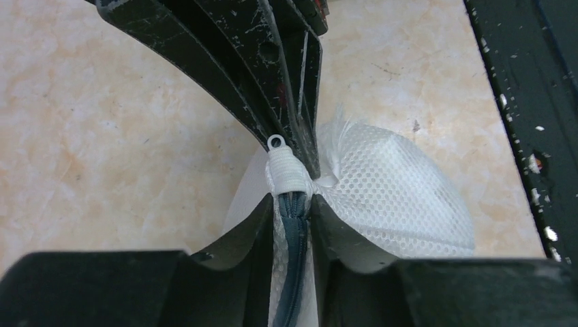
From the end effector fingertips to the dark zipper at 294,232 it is 1.6 centimeters.
